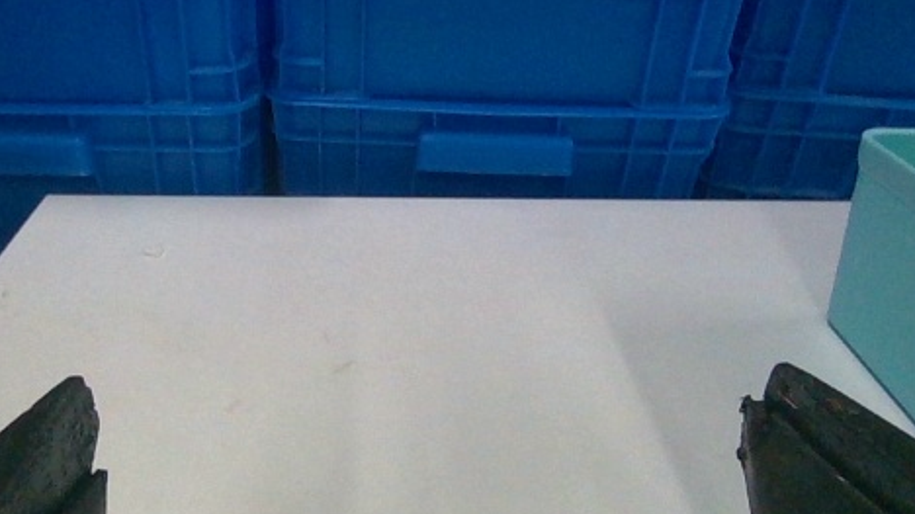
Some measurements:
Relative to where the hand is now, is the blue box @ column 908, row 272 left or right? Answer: right
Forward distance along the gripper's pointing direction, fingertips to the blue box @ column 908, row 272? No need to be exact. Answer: around 21 centimetres
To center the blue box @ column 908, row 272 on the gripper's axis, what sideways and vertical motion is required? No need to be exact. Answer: 23 centimetres to the right, then 12 centimetres down
